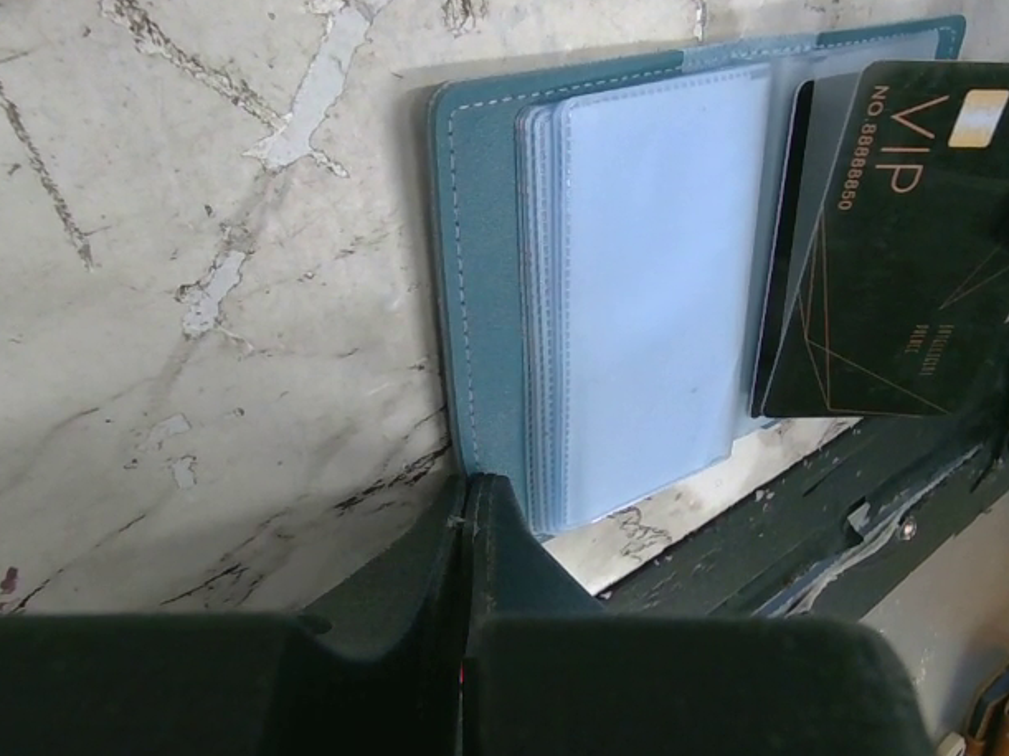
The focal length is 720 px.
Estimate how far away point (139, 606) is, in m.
0.118
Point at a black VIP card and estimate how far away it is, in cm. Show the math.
Location: (965, 131)
Edges: (831, 415), (997, 62)
Apparent size = √((997 - 831)² + (415 - 62)²) = 390 px
Real size ≈ 8.5 cm
Distance from the camera = focal length · real size / apparent size = 720 · 8.5 / 390 = 15.7 cm
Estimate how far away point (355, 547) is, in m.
0.141
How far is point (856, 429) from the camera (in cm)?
26.6
